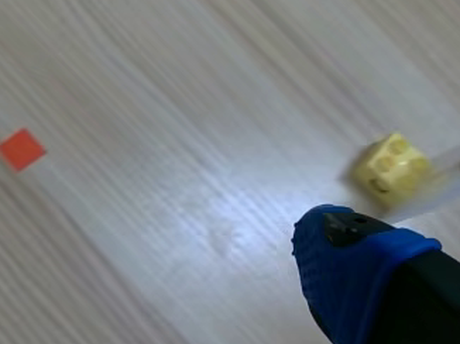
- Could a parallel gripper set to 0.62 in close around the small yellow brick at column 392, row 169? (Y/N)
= N
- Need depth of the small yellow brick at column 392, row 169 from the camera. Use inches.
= 13.5
